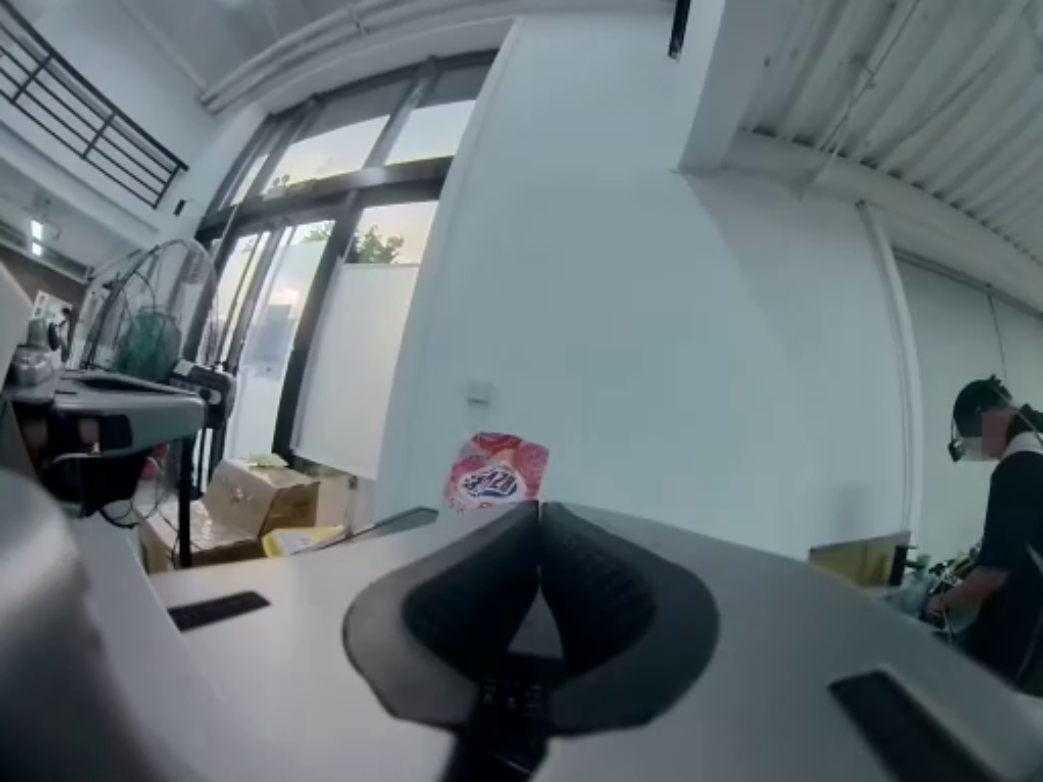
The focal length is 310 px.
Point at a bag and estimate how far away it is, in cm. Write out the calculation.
Location: (492, 472)
Endpoints: (450, 472), (543, 472)
Size in the image = 543 - 450 = 93 px
True size ≈ 21.5 cm
Distance = focal length · true size / size in the image = 310 · 21.5 / 93 = 71.7 cm
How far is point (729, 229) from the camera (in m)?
1.264
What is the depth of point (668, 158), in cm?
140.5
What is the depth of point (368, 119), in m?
2.408
